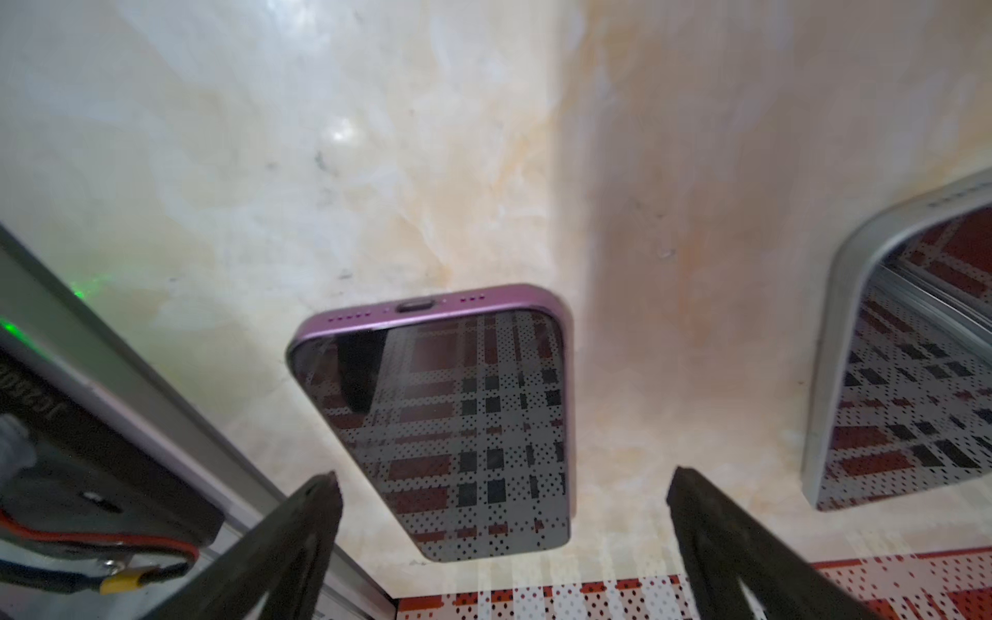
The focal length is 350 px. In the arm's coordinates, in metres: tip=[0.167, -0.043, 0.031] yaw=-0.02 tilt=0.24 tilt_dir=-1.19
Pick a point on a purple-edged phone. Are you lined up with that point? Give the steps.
Purple-edged phone: pixel (435, 380)
Spot straight below the gripper: (494, 420)
Offset right in the image ≈ -0.017 m
Offset up in the image ≈ 0.020 m
Image right, in the arm's axes = (cos(yaw), sin(yaw)) = (cos(-0.02), sin(-0.02)) = (1.000, -0.020)
Image up, in the arm's axes = (-sin(yaw), cos(yaw)) = (0.020, 1.000)
Move = offset right · image right + offset up · image up = -0.017 · (1.000, -0.020) + 0.020 · (0.020, 1.000) = (-0.017, 0.020) m
New position = tip + move = (0.167, -0.043) + (-0.017, 0.020) = (0.150, -0.023) m
Length of the move = √((-0.017)² + 0.020²) = 0.026 m
Lined up (within 0.02 m)? 0.026 ≥ 0.02, so no
